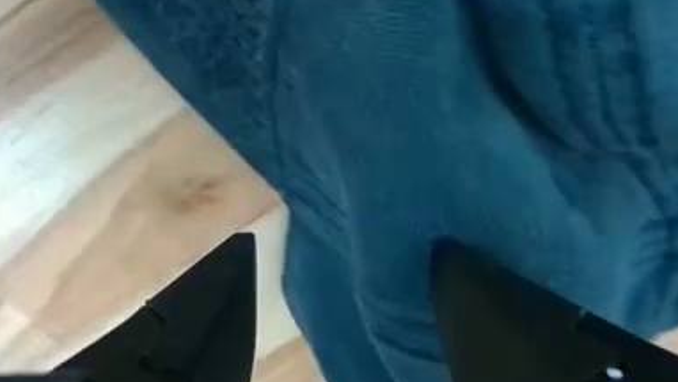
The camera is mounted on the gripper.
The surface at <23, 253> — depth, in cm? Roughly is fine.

That's 17 centimeters.

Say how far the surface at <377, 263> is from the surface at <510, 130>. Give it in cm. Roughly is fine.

It comes to 4 centimeters.

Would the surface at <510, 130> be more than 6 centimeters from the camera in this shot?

yes

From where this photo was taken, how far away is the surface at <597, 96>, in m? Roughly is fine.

It's roughly 0.12 meters from the lens.

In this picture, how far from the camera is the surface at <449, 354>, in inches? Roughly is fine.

It's 4 inches away.

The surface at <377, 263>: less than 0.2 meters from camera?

yes

